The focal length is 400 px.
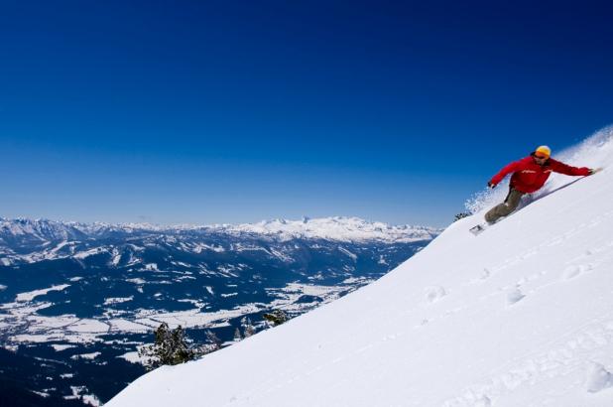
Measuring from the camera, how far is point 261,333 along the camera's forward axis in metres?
18.5

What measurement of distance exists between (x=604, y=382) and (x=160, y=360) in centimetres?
4702

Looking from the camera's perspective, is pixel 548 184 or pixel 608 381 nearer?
pixel 608 381

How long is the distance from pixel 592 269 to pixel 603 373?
3.22m

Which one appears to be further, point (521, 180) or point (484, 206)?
point (484, 206)

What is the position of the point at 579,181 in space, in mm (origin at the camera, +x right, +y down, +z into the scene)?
(8806, -719, 12961)

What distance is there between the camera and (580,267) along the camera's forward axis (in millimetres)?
6176

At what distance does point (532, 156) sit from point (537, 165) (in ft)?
1.14

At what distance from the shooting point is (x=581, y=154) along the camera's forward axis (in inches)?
667

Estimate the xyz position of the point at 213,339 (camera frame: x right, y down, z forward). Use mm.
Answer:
(-13533, 19757, 58688)

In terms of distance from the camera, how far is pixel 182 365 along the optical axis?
2150 centimetres

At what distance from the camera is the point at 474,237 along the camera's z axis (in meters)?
14.0

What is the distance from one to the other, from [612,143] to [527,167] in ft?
14.1

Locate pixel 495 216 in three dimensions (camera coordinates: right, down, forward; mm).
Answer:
(6963, 493, 14820)

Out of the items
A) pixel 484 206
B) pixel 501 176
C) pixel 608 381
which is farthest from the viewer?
pixel 484 206

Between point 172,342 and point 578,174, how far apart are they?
39.5 m

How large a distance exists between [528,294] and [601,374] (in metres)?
3.31

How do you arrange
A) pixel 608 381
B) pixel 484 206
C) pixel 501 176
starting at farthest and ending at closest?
pixel 484 206, pixel 501 176, pixel 608 381

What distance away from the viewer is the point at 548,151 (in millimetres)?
13445

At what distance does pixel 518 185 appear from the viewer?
14.5 meters

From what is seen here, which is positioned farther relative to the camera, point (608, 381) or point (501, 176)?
point (501, 176)

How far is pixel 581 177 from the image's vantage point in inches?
541

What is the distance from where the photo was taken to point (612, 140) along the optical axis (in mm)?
15594
